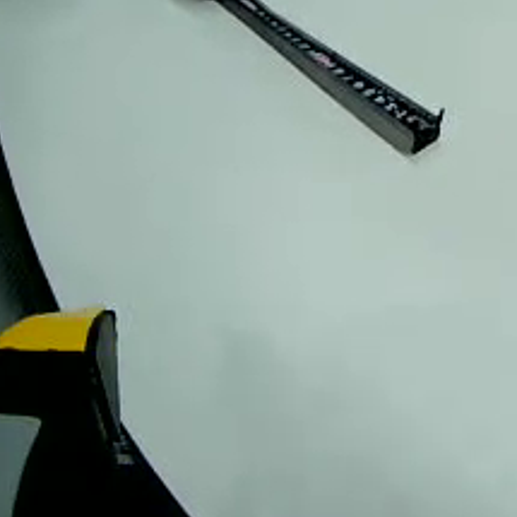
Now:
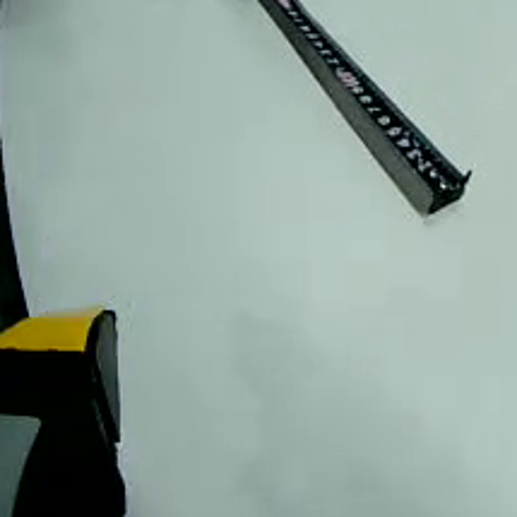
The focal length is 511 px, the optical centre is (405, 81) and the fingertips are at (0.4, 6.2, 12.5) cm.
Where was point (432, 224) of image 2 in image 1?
[415, 163]
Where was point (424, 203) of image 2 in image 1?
[406, 145]
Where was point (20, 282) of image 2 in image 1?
[39, 273]
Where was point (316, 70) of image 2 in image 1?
[289, 56]
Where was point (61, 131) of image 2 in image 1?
[61, 137]
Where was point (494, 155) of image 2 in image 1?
[459, 104]
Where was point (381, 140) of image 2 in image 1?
[358, 101]
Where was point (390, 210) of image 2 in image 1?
[373, 157]
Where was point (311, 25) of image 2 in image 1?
[278, 20]
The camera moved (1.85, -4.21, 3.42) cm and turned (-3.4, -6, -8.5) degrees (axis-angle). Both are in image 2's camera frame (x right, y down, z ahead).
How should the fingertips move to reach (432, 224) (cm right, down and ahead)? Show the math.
Match in image 1: (415, 163)
Lens distortion: small
With the camera's turn undone = (415, 163) rotated by (3.4, 6, 8.5) degrees = (458, 137)
Shift in y = 137 - 224 = -87 px
Pixels from centre = 137 - 81 = 56 px
Depth = (focal length · move down - pixels from centre · move ahead) / shift = (511 · (-4.21) - 56 · 3.42) / (-87) = (-2151.31 - 191.52) / (-87) = -2342.83 / (-87) = 26.9 cm
Right of the camera ≈ 1.5 cm
Down from the camera ≈ 7.7 cm
From the fingertips = (right, down, depth) - fingertips = (1.5, 7.7, 26.9) - (0.4, 6.2, 12.5) = (1.1, 1.5, 14.4) cm
Is that point where the fingertips would close? no
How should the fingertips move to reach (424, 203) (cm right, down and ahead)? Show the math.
Match in image 1: (406, 145)
Lens distortion: small
With the camera's turn undone = (406, 145) rotated by (3.4, 6, 8.5) degrees = (452, 118)
Shift in y = 118 - 203 = -85 px
Pixels from centre = 118 - 81 = 37 px
Depth = (focal length · move down - pixels from centre · move ahead) / shift = (511 · (-4.21) - 37 · 3.42) / (-85) = (-2151.31 - 126.54) / (-85) = -2277.85 / (-85) = 26.8 cm
Right of the camera = (x - centre x) · depth / focal length = (424 - 405) · 26.8 / 511 = 1.0 cm
Down from the camera = (y - centre y) · depth / focal length = (203 - 81) · 26.8 / 511 = 6.4 cm
From the fingertips = (right, down, depth) - fingertips = (1.0, 6.4, 26.8) - (0.4, 6.2, 12.5) = (0.6, 0.2, 14.3) cm
Is that point where the fingertips would close? no
